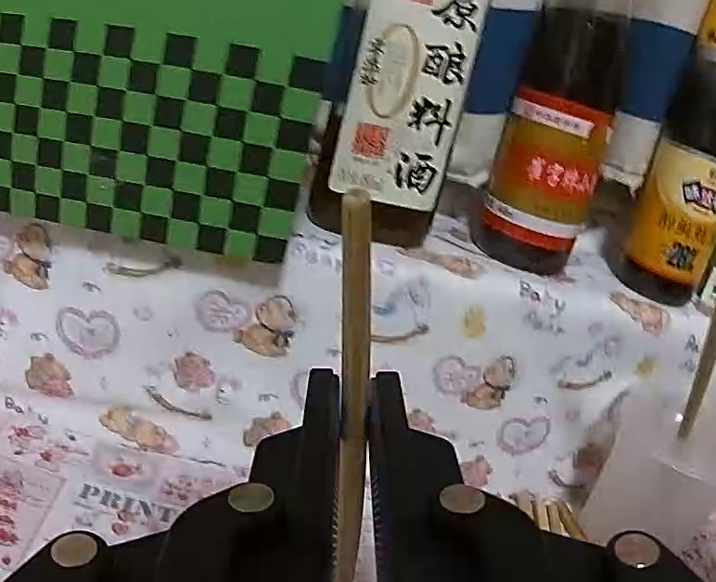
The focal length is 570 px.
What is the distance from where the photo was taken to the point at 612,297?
0.321 metres

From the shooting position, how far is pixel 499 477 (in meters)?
0.360

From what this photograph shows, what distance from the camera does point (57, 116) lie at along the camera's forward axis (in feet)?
0.696

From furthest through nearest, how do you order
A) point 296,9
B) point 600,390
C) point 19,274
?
point 600,390 → point 19,274 → point 296,9

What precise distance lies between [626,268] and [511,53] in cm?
16.1

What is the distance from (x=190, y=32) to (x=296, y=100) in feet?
0.171

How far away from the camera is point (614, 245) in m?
0.409

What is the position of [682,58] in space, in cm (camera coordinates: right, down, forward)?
(21.0, -14.4, 30.1)

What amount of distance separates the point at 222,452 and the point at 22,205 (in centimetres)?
18.2

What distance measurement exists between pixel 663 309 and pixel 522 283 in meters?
0.108

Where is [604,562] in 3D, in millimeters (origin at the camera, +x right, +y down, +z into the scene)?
(36, 41, 72)

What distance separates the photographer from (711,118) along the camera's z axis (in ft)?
0.956

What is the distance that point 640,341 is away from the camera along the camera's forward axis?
32.5 cm

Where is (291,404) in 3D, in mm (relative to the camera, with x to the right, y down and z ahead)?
(-37, 64, 316)

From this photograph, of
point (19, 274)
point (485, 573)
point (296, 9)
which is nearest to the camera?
point (485, 573)

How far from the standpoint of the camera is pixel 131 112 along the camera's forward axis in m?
0.216

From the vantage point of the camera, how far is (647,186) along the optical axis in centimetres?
33.9

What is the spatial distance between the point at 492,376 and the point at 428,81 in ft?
0.552

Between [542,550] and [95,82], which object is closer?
[542,550]

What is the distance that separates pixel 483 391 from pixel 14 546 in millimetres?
270

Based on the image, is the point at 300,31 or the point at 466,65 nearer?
the point at 300,31

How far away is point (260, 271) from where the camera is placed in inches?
10.98

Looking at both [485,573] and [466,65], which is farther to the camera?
[466,65]
